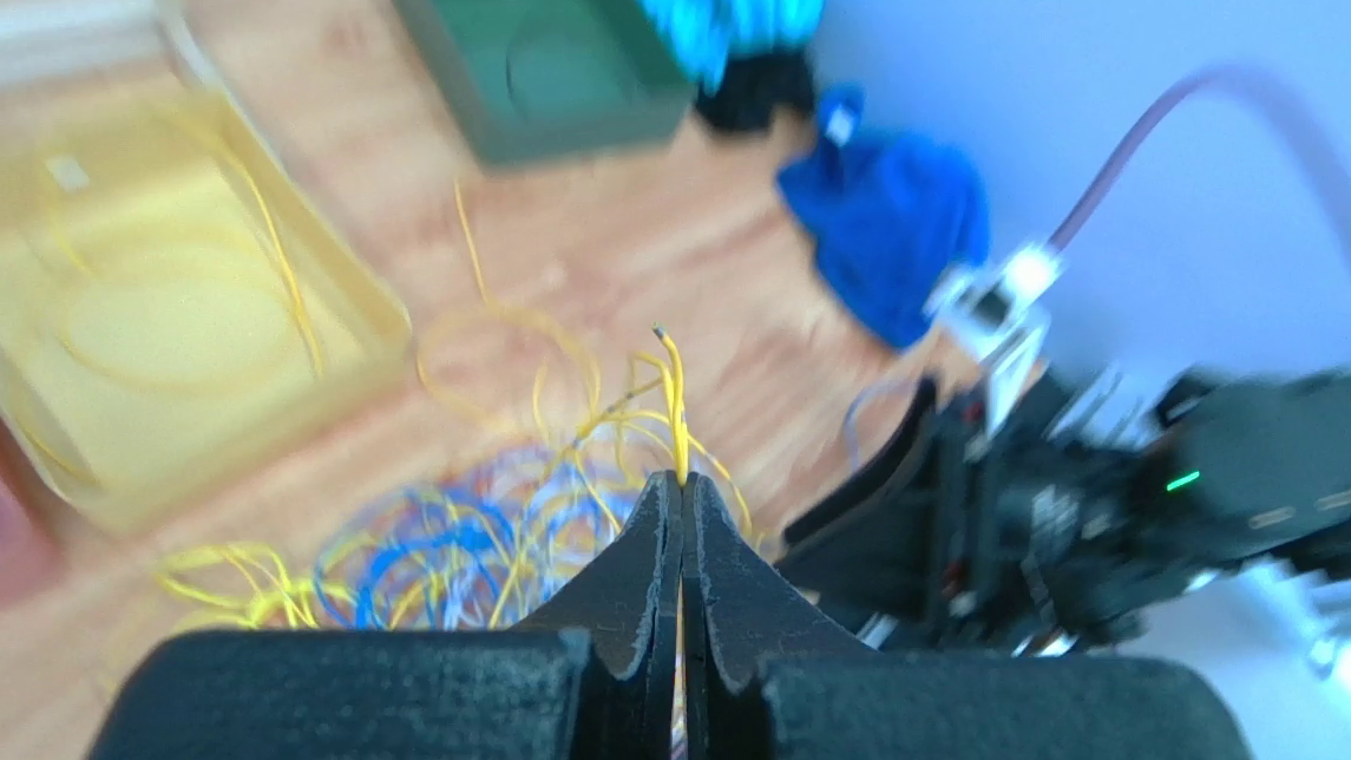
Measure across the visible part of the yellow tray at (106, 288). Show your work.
Actual size ≈ 20.7 cm
Edges: (58, 131), (253, 465)
Size in the image = sqrt((253 - 58)^2 + (465 - 131)^2) = 387 px
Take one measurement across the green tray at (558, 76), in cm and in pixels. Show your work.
Actual size ≈ 20.1 cm
Edges: (428, 67), (680, 67)
Size in the image = 680 - 428 = 252 px
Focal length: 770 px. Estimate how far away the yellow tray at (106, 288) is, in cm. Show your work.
Distance from the camera = focal length * actual size / size in the image = 770 * 20.7 / 387 = 41.2 cm
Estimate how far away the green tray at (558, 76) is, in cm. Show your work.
Distance from the camera = focal length * actual size / size in the image = 770 * 20.1 / 252 = 61.4 cm
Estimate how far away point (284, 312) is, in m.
0.470
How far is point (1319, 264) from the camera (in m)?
0.568
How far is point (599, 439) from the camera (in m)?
0.508
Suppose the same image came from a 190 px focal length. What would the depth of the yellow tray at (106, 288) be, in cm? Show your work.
Distance from the camera = focal length * actual size / size in the image = 190 * 20.7 / 387 = 10.2 cm
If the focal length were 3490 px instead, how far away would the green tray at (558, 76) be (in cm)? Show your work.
Distance from the camera = focal length * actual size / size in the image = 3490 * 20.1 / 252 = 278.4 cm
